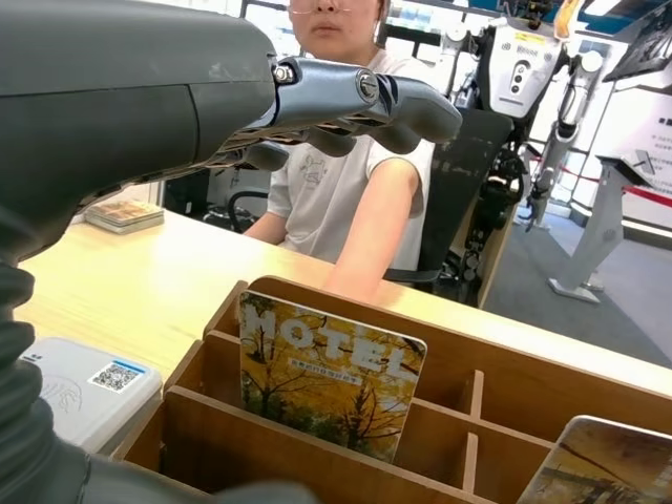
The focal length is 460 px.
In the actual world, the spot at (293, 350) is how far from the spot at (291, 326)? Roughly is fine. 0.01 metres.
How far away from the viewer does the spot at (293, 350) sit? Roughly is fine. 0.13 metres.
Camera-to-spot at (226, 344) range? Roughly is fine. 0.16 metres.
